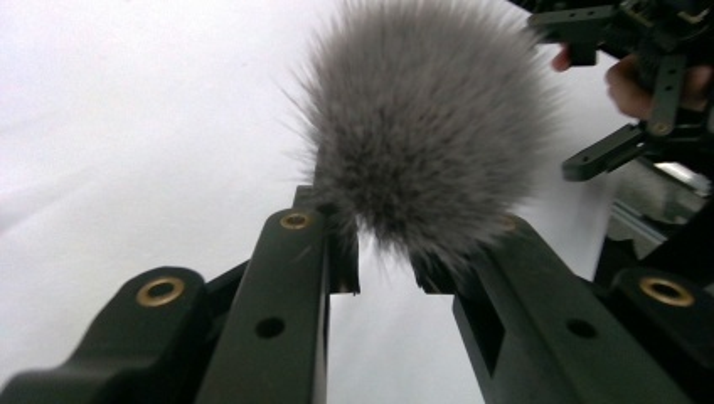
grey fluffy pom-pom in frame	yes
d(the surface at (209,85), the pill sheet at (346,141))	not in frame
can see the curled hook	no
